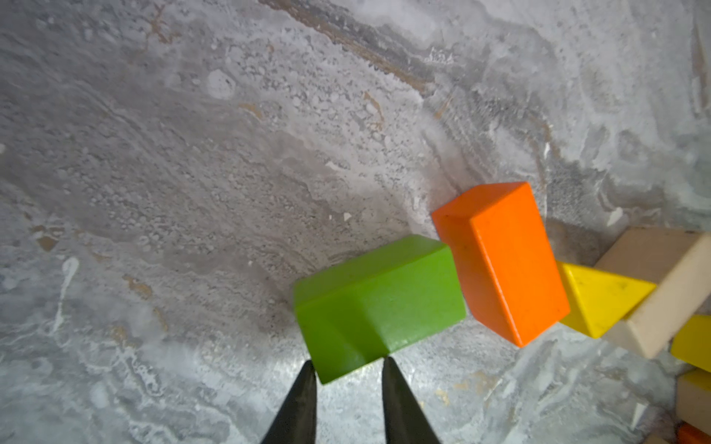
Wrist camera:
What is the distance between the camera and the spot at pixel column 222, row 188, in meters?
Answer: Roughly 0.099 meters.
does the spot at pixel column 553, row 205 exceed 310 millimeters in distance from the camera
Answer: no
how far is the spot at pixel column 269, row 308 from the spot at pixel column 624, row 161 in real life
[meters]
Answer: Close to 0.202 meters.
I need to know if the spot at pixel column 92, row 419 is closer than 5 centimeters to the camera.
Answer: no
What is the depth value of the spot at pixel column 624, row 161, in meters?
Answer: The depth is 0.139 meters.
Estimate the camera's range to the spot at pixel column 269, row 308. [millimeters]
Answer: I'd estimate 108 millimeters.
